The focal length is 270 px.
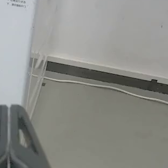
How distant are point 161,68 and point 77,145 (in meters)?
0.43

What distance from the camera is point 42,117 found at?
85.6 centimetres

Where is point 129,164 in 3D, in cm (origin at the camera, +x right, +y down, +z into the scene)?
(12.2, 22.4, 79.2)

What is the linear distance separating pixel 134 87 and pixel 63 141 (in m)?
0.40

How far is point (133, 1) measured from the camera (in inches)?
35.97

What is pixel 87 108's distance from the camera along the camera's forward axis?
37.18 inches

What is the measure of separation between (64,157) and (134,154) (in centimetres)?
20.9

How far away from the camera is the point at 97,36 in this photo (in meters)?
0.97

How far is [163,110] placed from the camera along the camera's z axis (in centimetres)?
102.8

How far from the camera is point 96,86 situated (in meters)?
1.06

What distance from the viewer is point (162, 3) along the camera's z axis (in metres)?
0.92

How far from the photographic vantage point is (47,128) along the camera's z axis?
0.82 metres

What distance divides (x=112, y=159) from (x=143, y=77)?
0.37 meters

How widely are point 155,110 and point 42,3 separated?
683 millimetres

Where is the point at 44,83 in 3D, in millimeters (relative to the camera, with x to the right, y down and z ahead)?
(-146, -3, 1004)

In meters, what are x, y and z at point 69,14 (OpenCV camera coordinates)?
(-0.052, -0.235, 0.932)

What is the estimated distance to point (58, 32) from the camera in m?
0.97

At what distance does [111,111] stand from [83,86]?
0.498 feet
